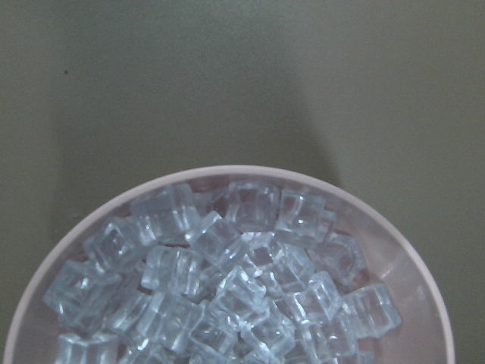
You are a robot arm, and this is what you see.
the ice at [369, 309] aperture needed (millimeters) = 25
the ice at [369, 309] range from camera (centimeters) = 19.7
